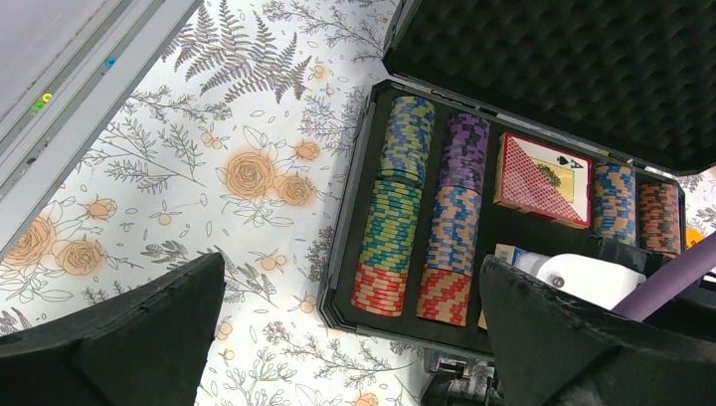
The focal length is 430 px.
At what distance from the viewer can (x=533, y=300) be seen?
10.2 centimetres

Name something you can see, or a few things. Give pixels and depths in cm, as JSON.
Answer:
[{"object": "red card deck", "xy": [543, 176], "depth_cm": 37.2}]

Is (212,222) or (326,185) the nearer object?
(212,222)

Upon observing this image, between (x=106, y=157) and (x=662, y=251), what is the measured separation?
0.482 m

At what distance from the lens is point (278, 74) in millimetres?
397

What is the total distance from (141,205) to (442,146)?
0.248m

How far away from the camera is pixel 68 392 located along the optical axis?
68mm

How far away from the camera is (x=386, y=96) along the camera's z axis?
36.0cm

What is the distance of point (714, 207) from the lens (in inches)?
19.86

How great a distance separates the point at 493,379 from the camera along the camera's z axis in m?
0.350

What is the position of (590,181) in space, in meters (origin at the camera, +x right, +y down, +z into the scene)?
(0.210, -0.019, 0.385)

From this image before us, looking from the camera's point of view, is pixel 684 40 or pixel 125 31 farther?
pixel 125 31

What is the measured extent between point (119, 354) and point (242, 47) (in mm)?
361

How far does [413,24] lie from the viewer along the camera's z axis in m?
0.321

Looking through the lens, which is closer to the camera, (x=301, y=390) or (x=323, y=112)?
(x=301, y=390)

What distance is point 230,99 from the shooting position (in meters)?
0.378

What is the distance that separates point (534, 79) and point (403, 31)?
127 mm

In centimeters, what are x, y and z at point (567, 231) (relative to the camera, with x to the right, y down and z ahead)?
(18.3, 2.5, 37.4)
